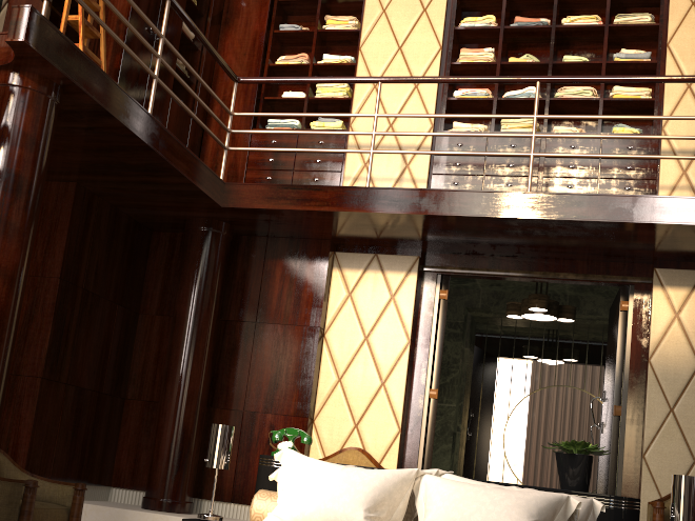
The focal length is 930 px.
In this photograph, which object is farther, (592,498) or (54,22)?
(54,22)

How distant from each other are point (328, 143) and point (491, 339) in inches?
93.4

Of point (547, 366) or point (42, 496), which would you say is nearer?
point (42, 496)

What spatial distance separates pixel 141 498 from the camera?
6253 mm

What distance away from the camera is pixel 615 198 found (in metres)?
5.32

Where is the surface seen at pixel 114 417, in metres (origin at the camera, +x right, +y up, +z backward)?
(-1.60, -1.07, -6.32)

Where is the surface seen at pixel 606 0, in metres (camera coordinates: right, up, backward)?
(1.82, 1.83, -6.72)

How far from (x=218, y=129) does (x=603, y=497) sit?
4.39 meters

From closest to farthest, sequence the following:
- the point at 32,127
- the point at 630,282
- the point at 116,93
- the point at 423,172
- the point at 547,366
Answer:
the point at 32,127, the point at 116,93, the point at 630,282, the point at 423,172, the point at 547,366

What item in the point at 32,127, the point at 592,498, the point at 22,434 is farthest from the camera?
the point at 22,434

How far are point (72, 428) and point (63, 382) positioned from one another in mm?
328

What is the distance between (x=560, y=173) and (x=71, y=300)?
3.28 meters

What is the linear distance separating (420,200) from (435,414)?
4.91 feet

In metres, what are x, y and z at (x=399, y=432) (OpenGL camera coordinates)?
(0.34, -1.12, -6.03)

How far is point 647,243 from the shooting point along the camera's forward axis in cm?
562

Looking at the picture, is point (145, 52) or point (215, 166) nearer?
point (145, 52)

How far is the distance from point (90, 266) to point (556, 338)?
3932mm

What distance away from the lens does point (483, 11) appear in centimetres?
705

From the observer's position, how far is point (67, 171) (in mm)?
5560

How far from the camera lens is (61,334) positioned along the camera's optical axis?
5.65 m

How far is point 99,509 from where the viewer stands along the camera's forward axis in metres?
5.60

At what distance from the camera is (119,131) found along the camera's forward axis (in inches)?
189

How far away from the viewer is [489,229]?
18.8 ft
